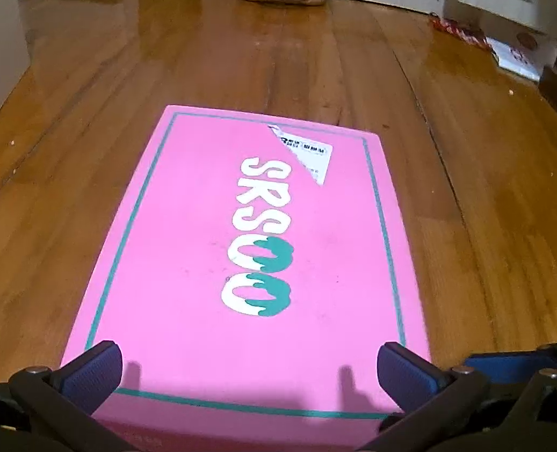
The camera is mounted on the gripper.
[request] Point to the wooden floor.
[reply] column 27, row 221
